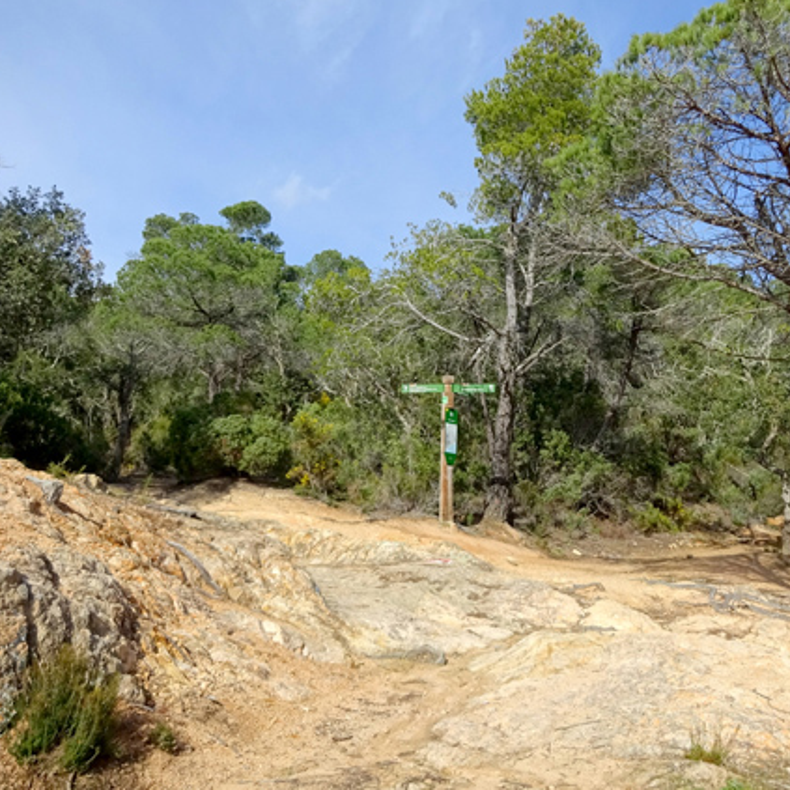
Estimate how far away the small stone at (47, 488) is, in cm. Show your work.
Edge pixels: (25, 479), (64, 484)
Actual span ≈ 35.2 cm
Span in the image = √((64 - 25)² + (484 - 479)²) = 39 px
Focal length ≈ 710 px
Depth = focal length × actual span / span in the image = 710 × 35.2 / 39 = 640.8 cm
